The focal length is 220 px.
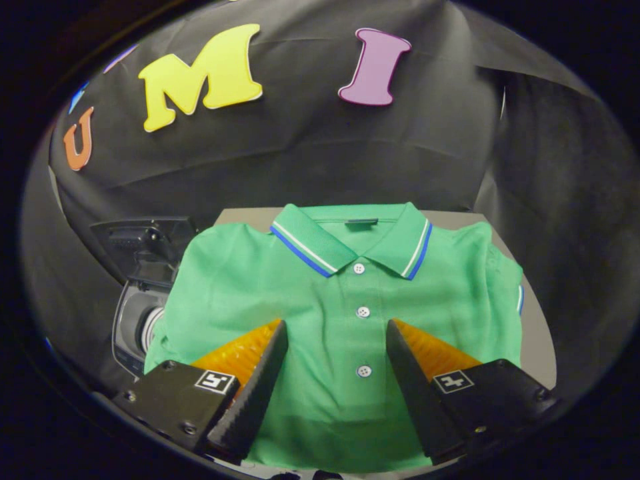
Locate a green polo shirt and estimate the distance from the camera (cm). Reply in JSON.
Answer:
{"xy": [334, 293], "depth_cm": 15.2}

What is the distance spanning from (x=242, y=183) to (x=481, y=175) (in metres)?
0.710

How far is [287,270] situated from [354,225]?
0.082 meters

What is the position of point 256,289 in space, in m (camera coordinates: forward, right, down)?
(0.154, -0.049, 0.042)

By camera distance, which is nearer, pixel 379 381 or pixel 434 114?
pixel 379 381

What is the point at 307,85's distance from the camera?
0.386 meters

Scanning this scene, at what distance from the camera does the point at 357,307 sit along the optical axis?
14.3 centimetres

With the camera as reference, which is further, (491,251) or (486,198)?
(486,198)

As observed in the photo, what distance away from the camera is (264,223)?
24.9 centimetres

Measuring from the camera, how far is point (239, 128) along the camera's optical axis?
463 millimetres

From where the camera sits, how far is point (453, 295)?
13.8cm

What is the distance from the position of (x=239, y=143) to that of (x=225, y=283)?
1.662 ft

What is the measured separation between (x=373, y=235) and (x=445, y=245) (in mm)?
72

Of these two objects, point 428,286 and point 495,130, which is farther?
point 495,130

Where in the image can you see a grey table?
(537, 333)

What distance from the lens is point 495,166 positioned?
1.336ft

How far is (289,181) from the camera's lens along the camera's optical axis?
62.1cm

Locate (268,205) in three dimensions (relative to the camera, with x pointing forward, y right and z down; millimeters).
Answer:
(687, -171, -129)

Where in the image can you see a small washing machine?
[137, 320]

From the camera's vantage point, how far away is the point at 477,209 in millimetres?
507
